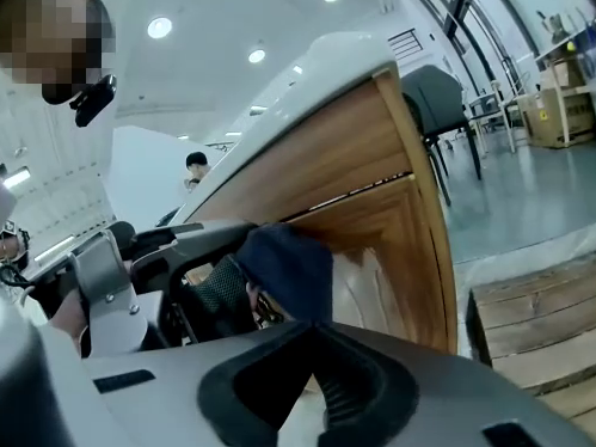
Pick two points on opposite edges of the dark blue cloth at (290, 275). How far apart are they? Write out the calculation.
True span ≈ 5.6 cm
Opposite edges: (272, 296), (319, 243)
Apparent span = √((319 − 272)² + (296 − 243)²) = 71 px
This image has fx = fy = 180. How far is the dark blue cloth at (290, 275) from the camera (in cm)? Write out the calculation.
Distance from the camera = focal length × true span ÷ apparent span = 180 × 5.6 ÷ 71 = 14.2 cm
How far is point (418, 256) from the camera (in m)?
0.140
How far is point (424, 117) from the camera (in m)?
0.966
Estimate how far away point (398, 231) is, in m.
0.139
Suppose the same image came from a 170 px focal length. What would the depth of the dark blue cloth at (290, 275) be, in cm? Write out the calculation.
Distance from the camera = focal length × true span ÷ apparent span = 170 × 5.6 ÷ 71 = 13.4 cm
